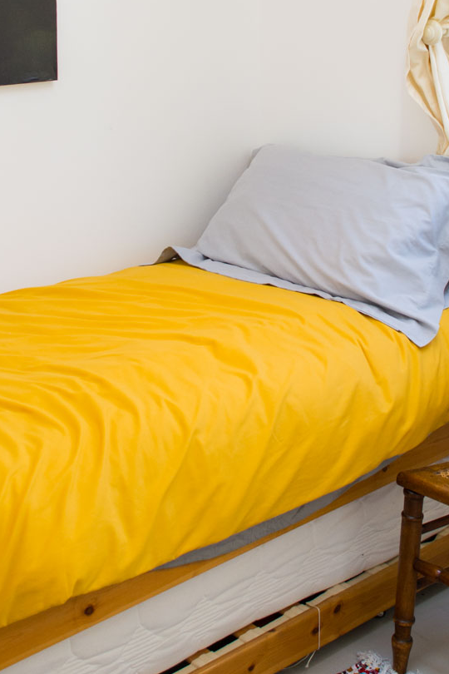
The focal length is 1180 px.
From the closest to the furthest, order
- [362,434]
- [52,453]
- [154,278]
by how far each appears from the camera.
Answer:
[52,453], [362,434], [154,278]

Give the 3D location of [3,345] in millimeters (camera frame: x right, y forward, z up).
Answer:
(-457, 2474, -15)

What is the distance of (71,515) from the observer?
2.02 m

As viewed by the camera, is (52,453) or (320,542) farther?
(320,542)

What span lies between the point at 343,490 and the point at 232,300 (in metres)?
0.50

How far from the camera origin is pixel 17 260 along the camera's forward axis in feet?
9.60

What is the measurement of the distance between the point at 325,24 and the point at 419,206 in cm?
72

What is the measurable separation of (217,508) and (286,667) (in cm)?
53

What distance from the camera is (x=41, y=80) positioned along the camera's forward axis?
2.83m

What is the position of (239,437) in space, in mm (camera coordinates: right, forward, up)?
(28, 2270, -186)

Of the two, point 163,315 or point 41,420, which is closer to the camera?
point 41,420

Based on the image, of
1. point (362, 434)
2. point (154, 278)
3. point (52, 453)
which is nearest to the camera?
point (52, 453)

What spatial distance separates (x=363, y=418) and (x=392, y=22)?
3.78 feet

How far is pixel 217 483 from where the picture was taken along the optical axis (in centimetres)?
223

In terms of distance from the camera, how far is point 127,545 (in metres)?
2.10

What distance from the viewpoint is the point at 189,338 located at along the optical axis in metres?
2.48

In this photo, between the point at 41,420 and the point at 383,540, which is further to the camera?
the point at 383,540

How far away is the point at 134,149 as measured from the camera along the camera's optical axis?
3.13 m

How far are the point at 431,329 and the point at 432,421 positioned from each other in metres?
0.21

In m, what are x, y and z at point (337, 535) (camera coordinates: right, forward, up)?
(0.25, 2.60, -0.42)

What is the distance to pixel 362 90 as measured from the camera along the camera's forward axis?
3155 millimetres

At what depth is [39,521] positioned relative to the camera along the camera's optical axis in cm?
197

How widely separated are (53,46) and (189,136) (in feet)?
1.84
